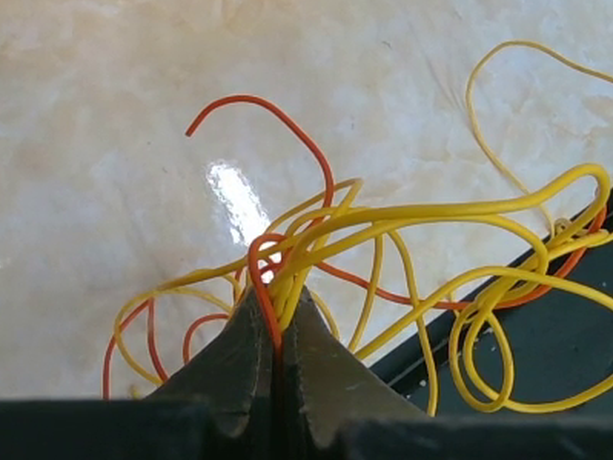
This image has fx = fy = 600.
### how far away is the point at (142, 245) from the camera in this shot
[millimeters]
Somewhere near 230 millimeters.

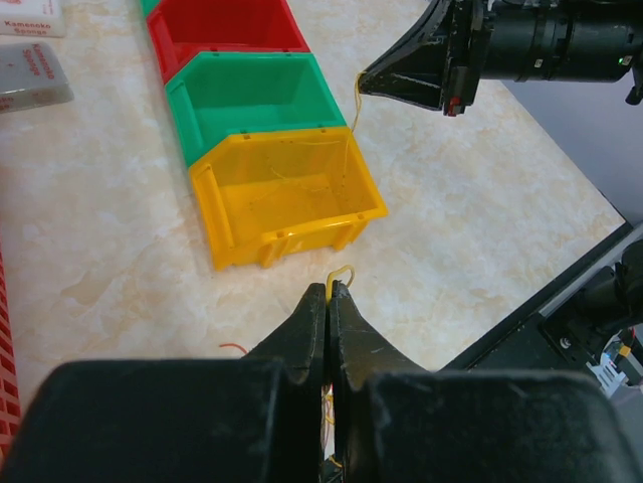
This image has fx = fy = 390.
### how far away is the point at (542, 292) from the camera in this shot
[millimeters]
Somewhere near 540 millimeters.

